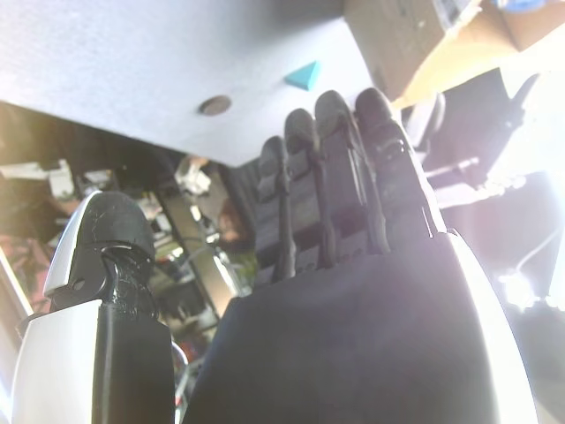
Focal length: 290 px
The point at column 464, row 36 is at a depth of 32 cm.
